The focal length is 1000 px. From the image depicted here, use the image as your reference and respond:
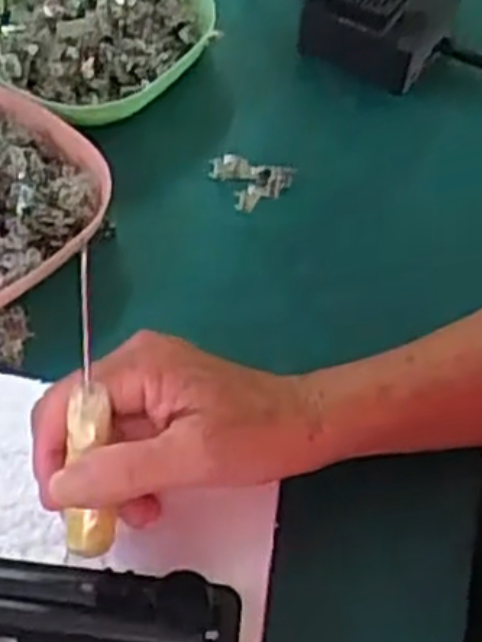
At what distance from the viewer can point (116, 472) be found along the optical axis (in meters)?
0.36

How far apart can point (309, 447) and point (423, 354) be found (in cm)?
6.8

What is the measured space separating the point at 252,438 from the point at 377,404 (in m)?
0.06

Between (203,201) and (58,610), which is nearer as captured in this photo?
(58,610)

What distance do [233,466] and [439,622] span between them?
12.8cm

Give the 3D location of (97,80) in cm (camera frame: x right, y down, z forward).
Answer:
(-8.2, -13.8, 57.2)

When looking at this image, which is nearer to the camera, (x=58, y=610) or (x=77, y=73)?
(x=58, y=610)

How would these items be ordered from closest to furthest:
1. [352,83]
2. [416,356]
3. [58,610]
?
[58,610] → [416,356] → [352,83]

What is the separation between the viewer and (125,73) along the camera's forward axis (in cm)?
57.5

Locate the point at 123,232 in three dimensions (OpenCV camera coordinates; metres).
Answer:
(-0.061, -0.047, 0.522)

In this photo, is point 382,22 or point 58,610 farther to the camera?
point 382,22

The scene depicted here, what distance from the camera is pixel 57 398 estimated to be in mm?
380

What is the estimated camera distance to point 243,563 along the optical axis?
413 mm

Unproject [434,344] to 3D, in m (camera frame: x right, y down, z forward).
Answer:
(0.083, 0.010, 0.434)

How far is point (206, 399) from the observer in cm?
37.7

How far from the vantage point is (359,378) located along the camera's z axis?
421 millimetres

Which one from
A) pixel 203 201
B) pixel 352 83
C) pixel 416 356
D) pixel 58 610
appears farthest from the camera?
pixel 352 83

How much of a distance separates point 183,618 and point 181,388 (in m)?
0.09

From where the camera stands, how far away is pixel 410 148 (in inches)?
23.05

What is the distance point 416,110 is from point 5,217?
0.26m

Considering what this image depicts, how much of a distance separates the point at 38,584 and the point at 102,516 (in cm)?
4.2

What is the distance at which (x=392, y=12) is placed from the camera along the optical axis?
0.59m

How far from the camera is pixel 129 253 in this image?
51.7 centimetres
